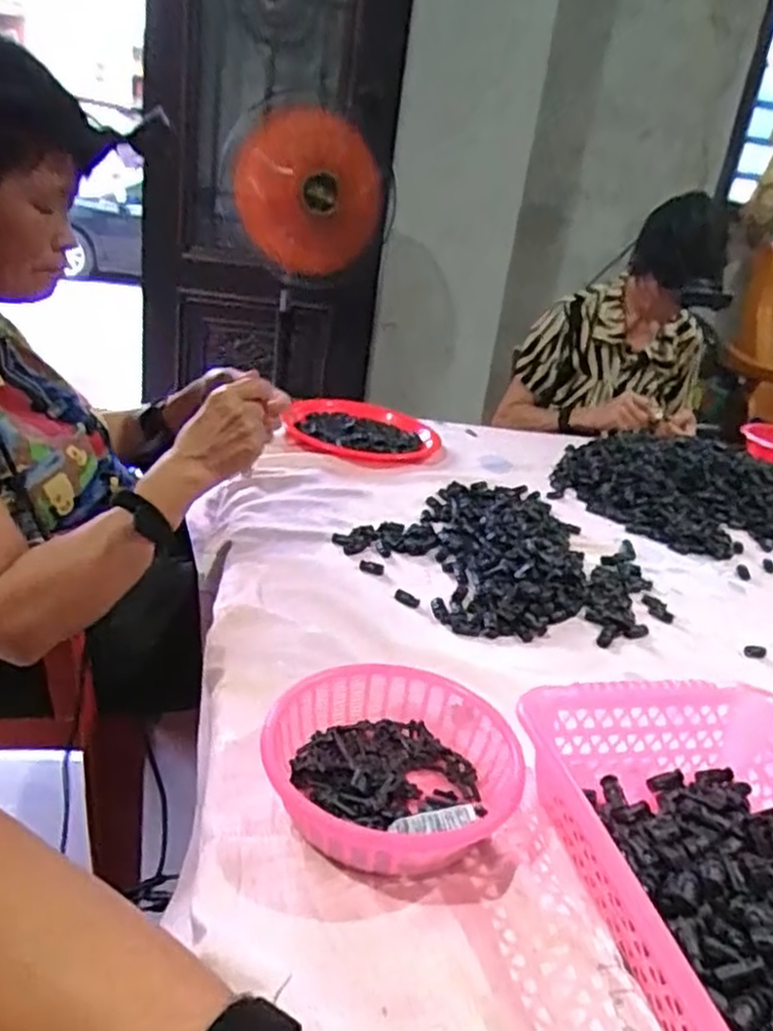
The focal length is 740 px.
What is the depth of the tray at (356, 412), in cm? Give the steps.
Opposite edges: (284, 414), (440, 454)
Real size: about 26.9 cm
Size in the image = sqrt((440 - 284)^2 + (454 - 414)^2) = 161 px
Depth = focal length * real size / size in the image = 740 * 26.9 / 161 = 123.6 cm
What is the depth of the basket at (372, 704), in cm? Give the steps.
Opposite edges: (263, 768), (524, 768)
Real size: about 17.7 cm
Size in the image = 524 - 263 = 261 px
Depth = focal length * real size / size in the image = 740 * 17.7 / 261 = 50.2 cm
